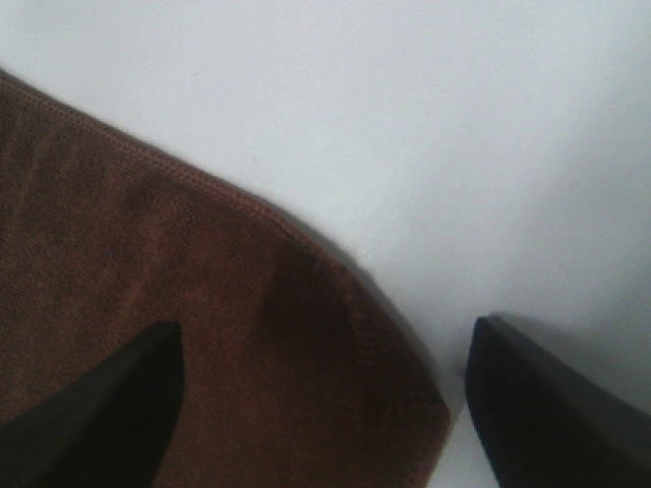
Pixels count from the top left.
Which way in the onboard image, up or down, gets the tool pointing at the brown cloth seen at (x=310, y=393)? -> down
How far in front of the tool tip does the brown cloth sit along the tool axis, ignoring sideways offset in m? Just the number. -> 0.012
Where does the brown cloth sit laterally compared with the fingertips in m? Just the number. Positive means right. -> -0.004
